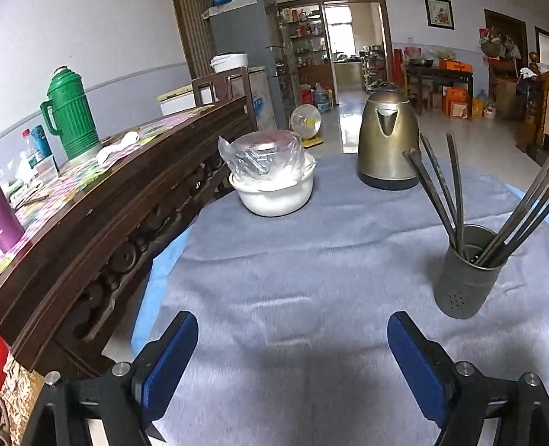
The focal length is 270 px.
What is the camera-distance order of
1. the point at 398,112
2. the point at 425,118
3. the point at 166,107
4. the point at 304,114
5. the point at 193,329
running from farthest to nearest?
the point at 425,118 → the point at 304,114 → the point at 166,107 → the point at 398,112 → the point at 193,329

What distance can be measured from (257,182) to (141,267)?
0.28 m

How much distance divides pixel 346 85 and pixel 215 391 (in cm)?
493.3

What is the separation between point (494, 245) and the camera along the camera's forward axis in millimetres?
237

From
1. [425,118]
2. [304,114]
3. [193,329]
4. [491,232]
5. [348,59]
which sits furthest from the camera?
[348,59]

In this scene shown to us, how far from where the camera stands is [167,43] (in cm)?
175.6

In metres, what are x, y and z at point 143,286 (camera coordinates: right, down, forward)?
(-0.253, 0.117, 0.458)

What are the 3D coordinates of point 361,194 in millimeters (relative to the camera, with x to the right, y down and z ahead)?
(186, -65, 554)

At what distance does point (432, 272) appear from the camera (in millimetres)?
340

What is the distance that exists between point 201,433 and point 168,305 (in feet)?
0.70

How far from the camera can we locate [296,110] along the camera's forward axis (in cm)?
237.0

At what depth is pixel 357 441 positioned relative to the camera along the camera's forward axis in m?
0.19

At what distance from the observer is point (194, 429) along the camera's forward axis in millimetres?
225

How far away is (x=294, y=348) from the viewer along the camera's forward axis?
295mm

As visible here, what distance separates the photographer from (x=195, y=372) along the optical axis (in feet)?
0.94

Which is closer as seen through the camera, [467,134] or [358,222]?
[358,222]

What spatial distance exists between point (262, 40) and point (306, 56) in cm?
179.5

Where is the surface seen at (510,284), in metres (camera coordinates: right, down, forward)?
(0.355, 0.086, 0.276)

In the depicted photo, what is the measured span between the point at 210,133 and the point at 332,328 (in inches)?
23.65

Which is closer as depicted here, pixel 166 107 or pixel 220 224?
pixel 220 224

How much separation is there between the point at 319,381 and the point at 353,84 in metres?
4.89

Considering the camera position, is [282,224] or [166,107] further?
[166,107]

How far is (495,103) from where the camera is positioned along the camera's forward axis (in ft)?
9.73
